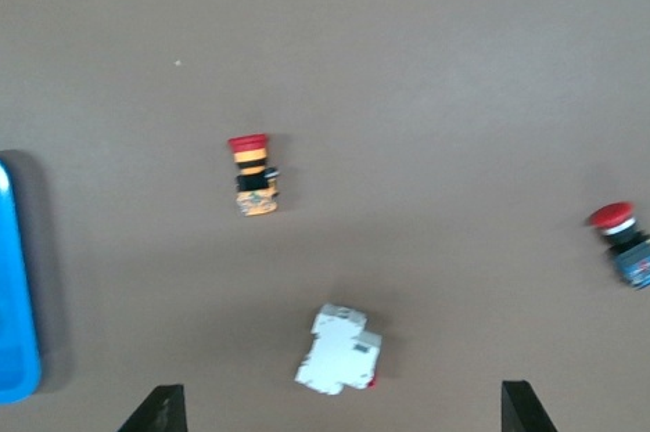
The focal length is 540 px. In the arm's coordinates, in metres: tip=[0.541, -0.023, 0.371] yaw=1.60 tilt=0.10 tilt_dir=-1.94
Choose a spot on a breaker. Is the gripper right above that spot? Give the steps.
Breaker: pixel (338, 352)
Where the gripper would land: (398, 227)
Offset right in the image ≈ -0.058 m
Offset up in the image ≈ -0.117 m
Image right, in the arm's axes = (cos(yaw), sin(yaw)) = (cos(1.60), sin(1.60)) = (-0.029, 1.000)
Image up, in the arm's axes = (-sin(yaw), cos(yaw)) = (-1.000, -0.029)
Move = offset right × image right + offset up × image up = -0.058 × (-0.029, 1.000) + (-0.117) × (-1.000, -0.029) = (0.119, -0.055) m
New position = tip + move = (0.541, -0.023) + (0.119, -0.055) = (0.660, -0.078) m
Distance to move = √(0.119² + (-0.055)²) = 0.131 m
Lined up (within 0.02 m)? 0.131 ≥ 0.02, so no
